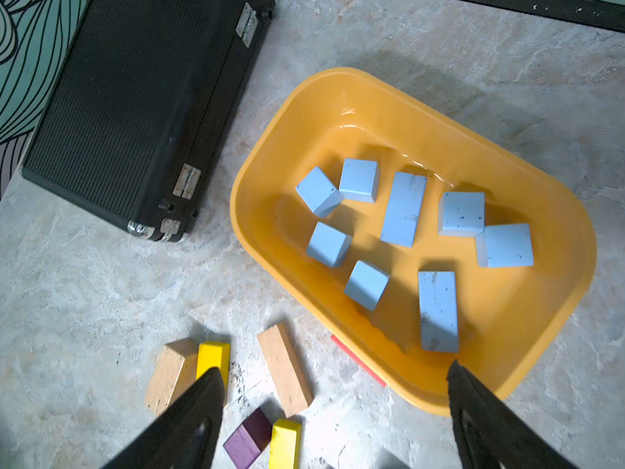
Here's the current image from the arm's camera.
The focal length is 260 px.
farther from camera: the tub near (285, 135) or the spot at (166, 417)?
=> tub near (285, 135)
Which of the spot at (281, 142) and the spot at (119, 233) is the camera farther from?
=> spot at (119, 233)
The spot at (163, 365) vs the spot at (24, 340): is the first one farther from the camera? Return a boolean.
=> false
What's the 3D distance the spot at (163, 365) to the tub near (285, 135)? Use cm.
=> 24.5
If you stretched a string from the spot at (493, 24) straight to the spot at (281, 142), how long would it be? Use cm.
=> 23.1
What's the depth of the spot at (493, 24) in this frame? Use cm.
=> 24.1
What's the camera's distance to the spot at (341, 443)? Use cm.
=> 24.2
distance the spot at (341, 443) and the spot at (24, 340)
Use cm.
=> 44.6
